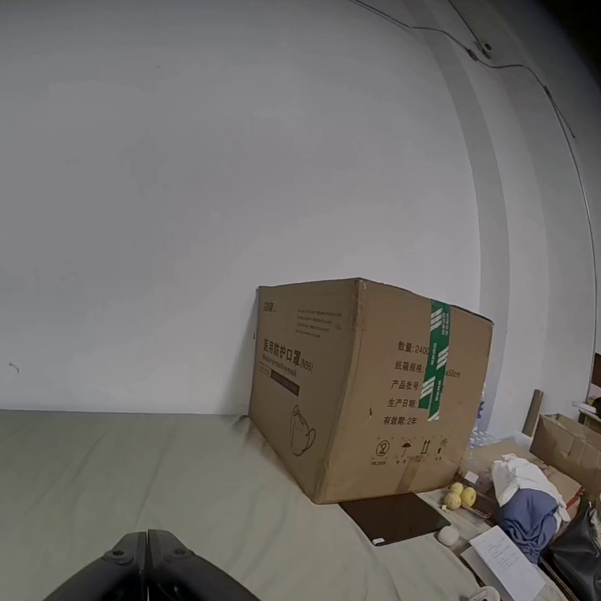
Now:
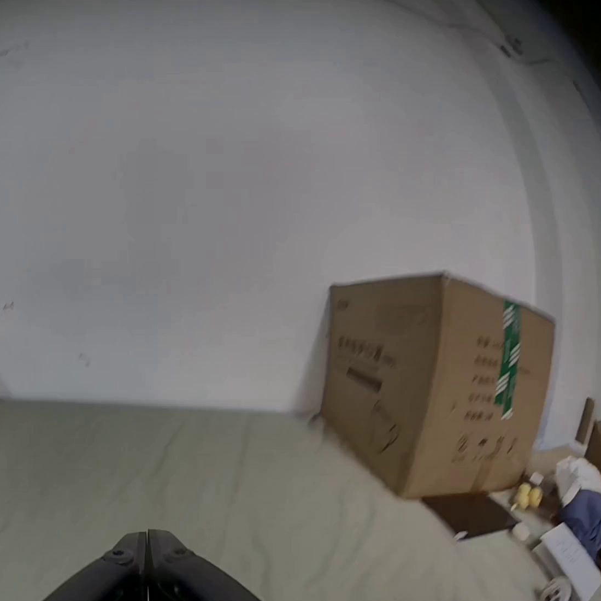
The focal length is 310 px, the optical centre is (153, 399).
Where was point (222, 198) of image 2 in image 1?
[149, 203]
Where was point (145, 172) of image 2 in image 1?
[74, 178]
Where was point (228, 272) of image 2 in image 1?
[153, 278]
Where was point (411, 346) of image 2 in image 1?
[326, 352]
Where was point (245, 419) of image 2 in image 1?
[170, 422]
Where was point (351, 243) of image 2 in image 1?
[280, 245]
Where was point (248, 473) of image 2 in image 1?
[163, 480]
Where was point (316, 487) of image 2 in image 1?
[229, 492]
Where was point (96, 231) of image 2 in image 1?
[24, 239]
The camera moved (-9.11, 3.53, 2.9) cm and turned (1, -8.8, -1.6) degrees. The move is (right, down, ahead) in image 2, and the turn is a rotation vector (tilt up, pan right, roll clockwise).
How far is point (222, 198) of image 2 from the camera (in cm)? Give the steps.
Same point in image 1: (149, 203)
Lens distortion: too large to triangulate
Estimated depth ≈ 94.6 cm
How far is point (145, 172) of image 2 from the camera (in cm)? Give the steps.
Same point in image 1: (74, 178)
Lens distortion: too large to triangulate
Estimated depth ≈ 95.0 cm
